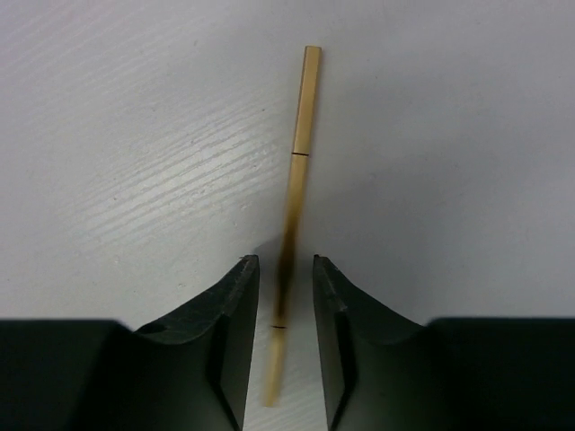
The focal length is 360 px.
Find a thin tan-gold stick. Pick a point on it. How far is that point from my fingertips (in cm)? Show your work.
Where the fingertips would meet: at (284, 263), depth ≈ 14.9 cm
Thin tan-gold stick: at (304, 120), depth ≈ 13.7 cm
Ahead = object depth − fingertip depth = 13.7 − 14.9 = -1.2 cm
Right of the fingertips ≈ 0.8 cm
Down from the fingertips ≈ -5.7 cm
Total distance = √(ahead² + right² + down²) = √((-1.2)² + 0.8² + (-5.7)²) = 5.9 cm
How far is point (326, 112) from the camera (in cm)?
13.7
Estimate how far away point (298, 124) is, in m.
0.14
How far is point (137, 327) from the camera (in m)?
0.16
